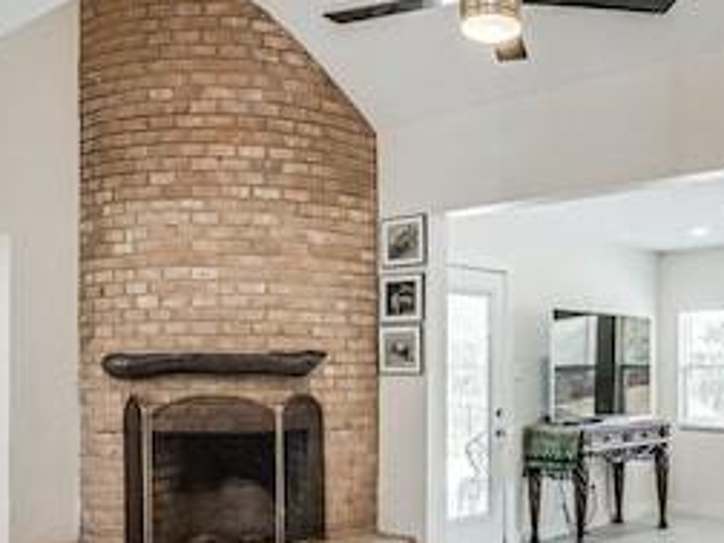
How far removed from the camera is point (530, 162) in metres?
4.90

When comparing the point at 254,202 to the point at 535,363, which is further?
the point at 535,363

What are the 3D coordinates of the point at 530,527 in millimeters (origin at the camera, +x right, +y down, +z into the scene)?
(1363, 2084, 7003)

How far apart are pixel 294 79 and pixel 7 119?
5.36ft

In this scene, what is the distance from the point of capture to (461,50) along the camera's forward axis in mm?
4901

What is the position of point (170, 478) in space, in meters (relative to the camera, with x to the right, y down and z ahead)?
(-1.11, 1.25, 5.52)

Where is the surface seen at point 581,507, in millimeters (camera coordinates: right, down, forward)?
(1704, 1830, 6638)

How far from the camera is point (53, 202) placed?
5.89 metres

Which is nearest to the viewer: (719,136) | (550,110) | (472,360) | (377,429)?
(719,136)

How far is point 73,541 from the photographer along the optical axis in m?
5.59

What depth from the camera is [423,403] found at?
5.44 metres

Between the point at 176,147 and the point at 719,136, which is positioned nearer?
the point at 719,136

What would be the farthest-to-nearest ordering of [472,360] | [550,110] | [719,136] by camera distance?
[472,360] > [550,110] > [719,136]

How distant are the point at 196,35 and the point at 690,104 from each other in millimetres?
2932

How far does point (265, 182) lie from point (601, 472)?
13.8ft

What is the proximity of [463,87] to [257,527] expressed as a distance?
288 centimetres

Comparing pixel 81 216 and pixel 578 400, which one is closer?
pixel 81 216

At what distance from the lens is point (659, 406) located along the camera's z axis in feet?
28.4

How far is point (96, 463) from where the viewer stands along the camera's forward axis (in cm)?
563

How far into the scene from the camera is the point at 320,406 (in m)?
5.58

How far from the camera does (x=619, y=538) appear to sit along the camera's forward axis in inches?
277

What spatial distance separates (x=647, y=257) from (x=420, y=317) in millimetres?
4093

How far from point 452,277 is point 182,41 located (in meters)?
2.33
